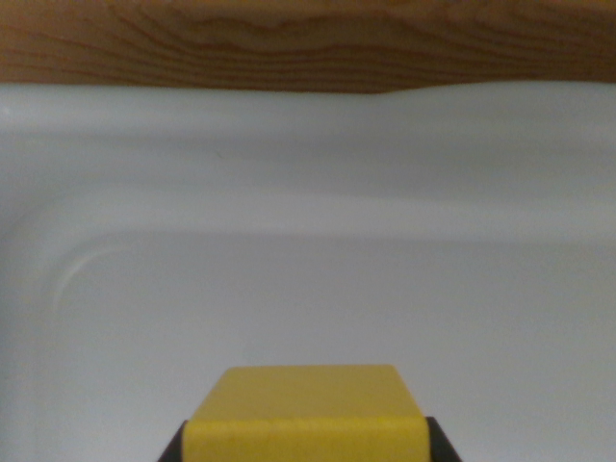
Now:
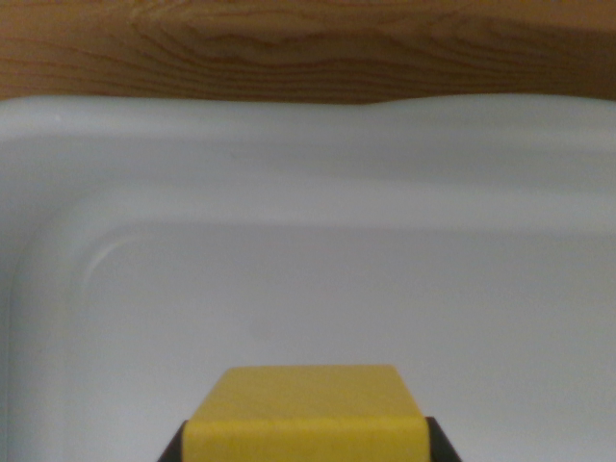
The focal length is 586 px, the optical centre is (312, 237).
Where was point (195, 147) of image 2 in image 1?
[175, 146]
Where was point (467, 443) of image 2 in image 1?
out of view
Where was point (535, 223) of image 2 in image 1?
[566, 232]
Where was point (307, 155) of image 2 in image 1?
[308, 155]
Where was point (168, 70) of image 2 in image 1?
[151, 58]
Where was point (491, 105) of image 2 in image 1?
[531, 95]
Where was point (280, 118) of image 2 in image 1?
[276, 111]
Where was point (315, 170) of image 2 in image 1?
[317, 172]
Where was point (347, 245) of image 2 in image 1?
[353, 257]
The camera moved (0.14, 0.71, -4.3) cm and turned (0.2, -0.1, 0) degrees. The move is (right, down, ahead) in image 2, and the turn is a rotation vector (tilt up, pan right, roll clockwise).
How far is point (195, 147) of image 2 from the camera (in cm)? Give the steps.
In image 1: (175, 146)
Lens distortion: small
Corrected for the turn = (175, 146) rotated by (-0.2, 0.1, 0) degrees = (176, 148)
Shift in x = 176 - 195 = -19 px
Pixels from centre = 176 - 312 = -136 px
Depth = (focal length × move right - pixels from centre × move ahead) / shift = (586 × 0.14 - (-136) × (-4.3)) / (-19) = (82.04 - 584.8) / (-19) = -502.76 / (-19) = 26.5 cm
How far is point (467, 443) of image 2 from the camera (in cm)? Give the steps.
In image 1: out of view, so can't triangulate
Estimated depth ≈ 36.9 cm
